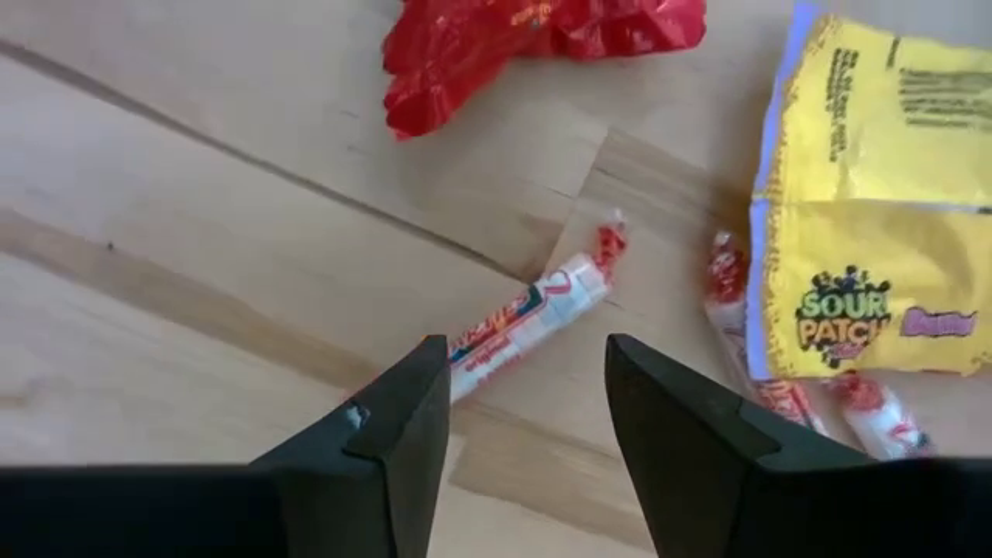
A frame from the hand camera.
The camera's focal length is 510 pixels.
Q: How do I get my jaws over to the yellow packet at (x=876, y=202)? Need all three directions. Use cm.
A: I'd say 7.7 centimetres to the right, 3.1 centimetres up and 1.8 centimetres forward.
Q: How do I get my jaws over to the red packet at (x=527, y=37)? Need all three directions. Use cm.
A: I'd say 0.3 centimetres to the left, 6.5 centimetres up and 1.7 centimetres forward.
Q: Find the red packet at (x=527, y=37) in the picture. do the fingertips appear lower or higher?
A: The fingertips are lower in the picture.
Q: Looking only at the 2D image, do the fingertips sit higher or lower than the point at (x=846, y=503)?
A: In the 2D image, the fingertips appear higher than the point at (x=846, y=503).
